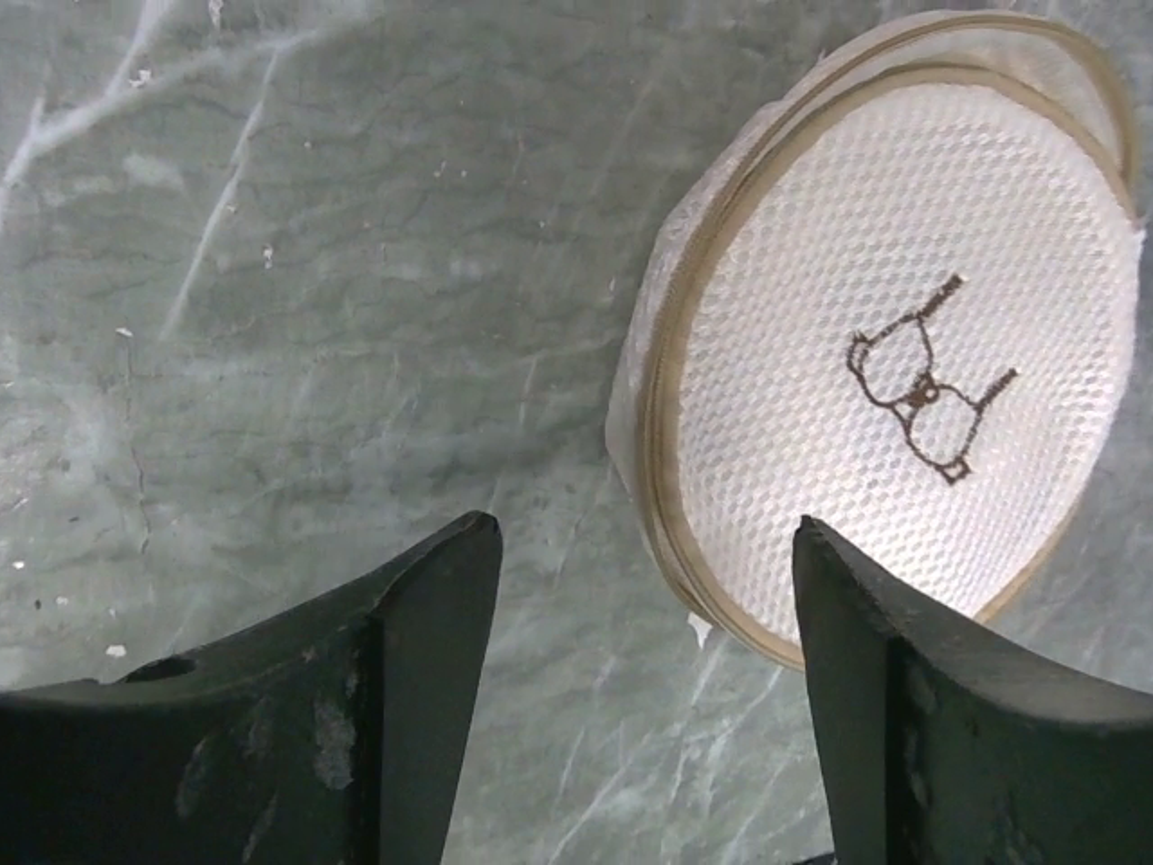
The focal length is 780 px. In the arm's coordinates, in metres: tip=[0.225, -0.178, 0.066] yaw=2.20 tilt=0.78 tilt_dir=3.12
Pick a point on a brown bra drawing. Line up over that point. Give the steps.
Brown bra drawing: pixel (934, 409)
Going straight down, the gripper lands at: (537, 451)
Offset right in the picture ≈ 0.101 m
Offset up in the picture ≈ 0.007 m
Picture right, in the arm's axes = (cos(yaw), sin(yaw)) = (cos(2.20), sin(2.20)) = (-0.589, 0.808)
Picture up, in the arm's axes = (-sin(yaw), cos(yaw)) = (-0.808, -0.589)
Move = offset right × picture right + offset up × picture up = 0.101 × (-0.589, 0.808) + 0.007 × (-0.808, -0.589) = (-0.065, 0.077) m
New position = tip + move = (0.225, -0.178) + (-0.065, 0.077) = (0.160, -0.101) m
Distance to move = √((-0.065)² + 0.077²) = 0.101 m
Lined up before the move (within 0.02 m)? 0.101 ≥ 0.02, so no
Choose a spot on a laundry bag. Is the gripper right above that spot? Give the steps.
Laundry bag: pixel (876, 359)
Going straight down, the gripper lands at: (537, 451)
Offset right in the picture ≈ 0.080 m
Offset up in the picture ≈ 0.022 m
Picture right, in the arm's axes = (cos(yaw), sin(yaw)) = (cos(2.20), sin(2.20)) = (-0.589, 0.808)
Picture up, in the arm's axes = (-sin(yaw), cos(yaw)) = (-0.808, -0.589)
Move = offset right × picture right + offset up × picture up = 0.080 × (-0.589, 0.808) + 0.022 × (-0.808, -0.589) = (-0.065, 0.052) m
New position = tip + move = (0.225, -0.178) + (-0.065, 0.052) = (0.160, -0.126) m
Distance to move = √((-0.065)² + 0.052²) = 0.083 m
Lined up (within 0.02 m)? 0.083 ≥ 0.02, so no
